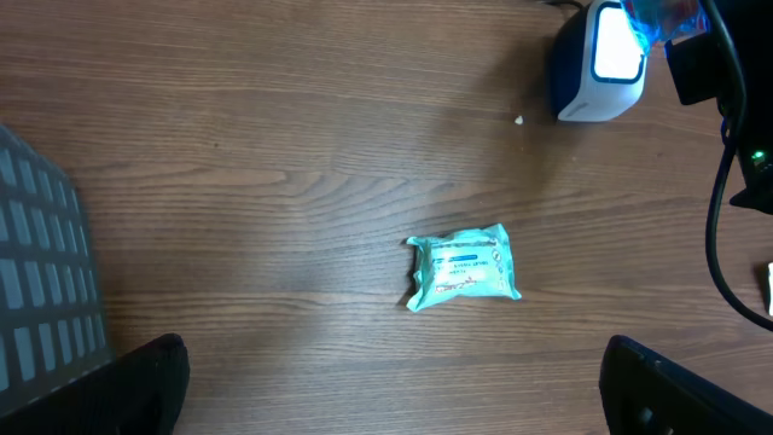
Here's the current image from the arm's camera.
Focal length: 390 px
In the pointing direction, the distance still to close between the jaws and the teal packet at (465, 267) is 26.1 centimetres.
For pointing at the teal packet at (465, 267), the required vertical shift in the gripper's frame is down.
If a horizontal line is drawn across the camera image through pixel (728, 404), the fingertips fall above it.
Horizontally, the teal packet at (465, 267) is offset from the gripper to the right.
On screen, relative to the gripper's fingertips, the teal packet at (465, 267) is higher.
